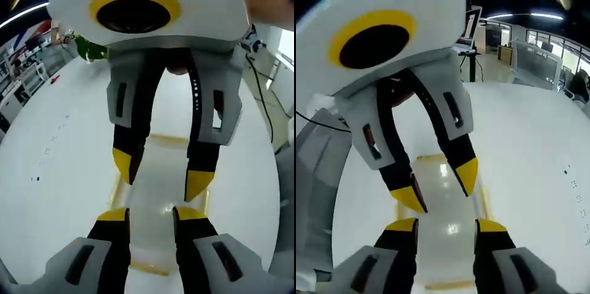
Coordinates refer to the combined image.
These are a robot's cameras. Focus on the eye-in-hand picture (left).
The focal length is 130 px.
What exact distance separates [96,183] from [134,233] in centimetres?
11.8

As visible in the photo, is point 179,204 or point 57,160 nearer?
point 179,204

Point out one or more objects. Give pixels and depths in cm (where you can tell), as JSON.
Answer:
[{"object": "white desk", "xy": [63, 184], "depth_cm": 23.8}, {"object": "clear plastic food container", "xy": [155, 202]}]

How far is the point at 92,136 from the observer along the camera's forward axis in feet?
0.97

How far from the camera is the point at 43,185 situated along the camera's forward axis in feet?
0.79

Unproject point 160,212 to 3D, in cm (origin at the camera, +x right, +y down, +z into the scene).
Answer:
(2.2, 10.8, 19.6)

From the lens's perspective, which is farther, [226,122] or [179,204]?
[179,204]

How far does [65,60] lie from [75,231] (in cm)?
150.5

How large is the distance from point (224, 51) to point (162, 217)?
223 mm

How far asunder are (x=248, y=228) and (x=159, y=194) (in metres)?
0.19

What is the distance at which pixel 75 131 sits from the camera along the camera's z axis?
0.31 metres

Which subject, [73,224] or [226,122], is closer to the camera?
[226,122]

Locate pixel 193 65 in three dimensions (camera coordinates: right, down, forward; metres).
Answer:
(0.026, -0.046, 0.060)

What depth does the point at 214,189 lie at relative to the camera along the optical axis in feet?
0.66

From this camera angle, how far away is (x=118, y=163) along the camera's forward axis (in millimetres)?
119

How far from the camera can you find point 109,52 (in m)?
0.07

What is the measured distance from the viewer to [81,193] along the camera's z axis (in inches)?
8.86

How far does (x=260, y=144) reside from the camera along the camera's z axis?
232 millimetres
